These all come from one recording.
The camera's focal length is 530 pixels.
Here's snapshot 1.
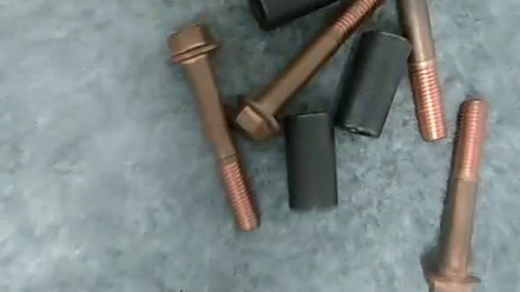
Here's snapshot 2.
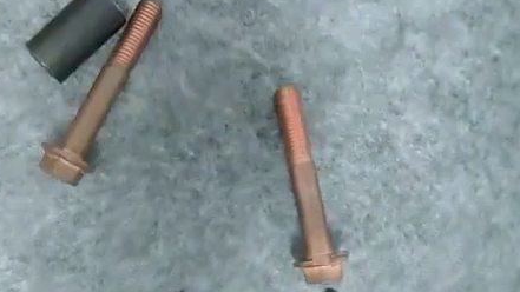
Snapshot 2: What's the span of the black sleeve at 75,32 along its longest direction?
I'd guess 1.3 in.

